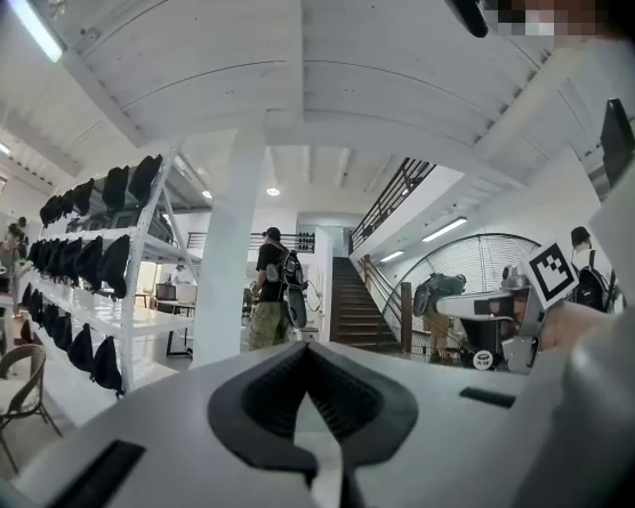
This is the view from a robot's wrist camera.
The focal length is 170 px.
Is the camera closer to the pillar seen at (x=226, y=255) than to the spot at (x=432, y=148)? True or false?
Answer: True
How distant is the pillar seen at (x=226, y=255) from the spot at (x=278, y=138), in m? Reply in plain English.
Answer: That's roughly 1.20 m.
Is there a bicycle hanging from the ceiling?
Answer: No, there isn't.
The spot at (x=404, y=115) — depth, in m? Reply in plain English.
Answer: The spot at (x=404, y=115) sits about 1.32 m away.
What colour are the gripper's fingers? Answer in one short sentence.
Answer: The gripper's fingers are black.
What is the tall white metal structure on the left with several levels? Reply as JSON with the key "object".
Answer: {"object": "shelving rack"}
